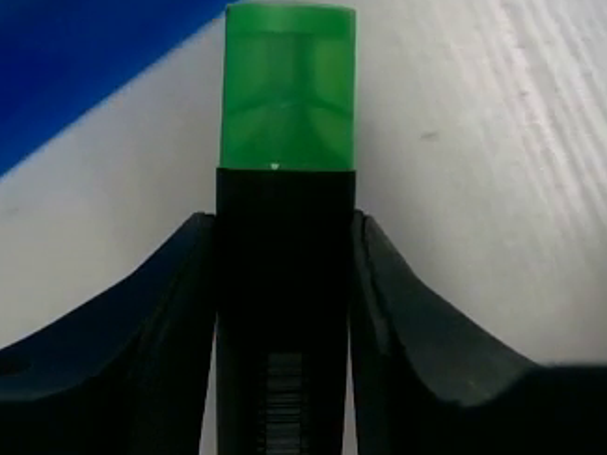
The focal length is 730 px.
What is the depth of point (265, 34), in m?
0.139
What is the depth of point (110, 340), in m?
0.083
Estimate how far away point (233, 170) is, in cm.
13.9
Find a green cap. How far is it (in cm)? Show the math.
Pixel: (289, 53)
Opposite edges: (287, 4), (287, 168)
Size in the image = 168 - 4 = 164 px
True size: about 3.1 cm
Distance = focal length * true size / size in the image = 730 * 3.1 / 164 = 13.8 cm
